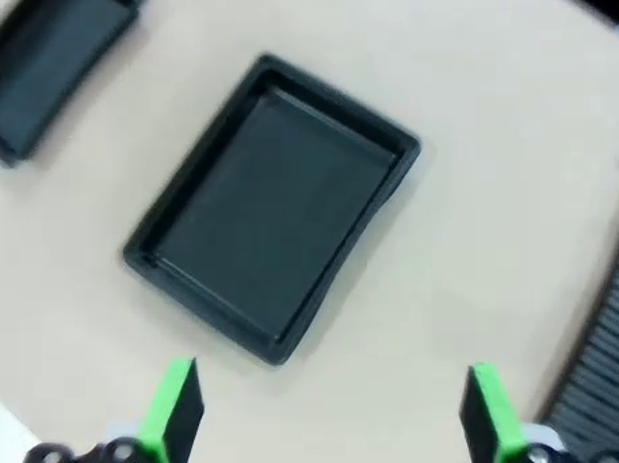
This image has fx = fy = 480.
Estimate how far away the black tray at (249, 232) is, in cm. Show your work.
True size: about 18.5 cm
Opposite edges: (198, 315), (339, 93)
Size in the image = sqrt((339 - 198)^2 + (315 - 93)^2) = 263 px
Depth = focal length * true size / size in the image = 480 * 18.5 / 263 = 33.8 cm
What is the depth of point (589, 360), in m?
0.31
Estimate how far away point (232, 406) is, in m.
0.34
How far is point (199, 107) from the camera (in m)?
0.37
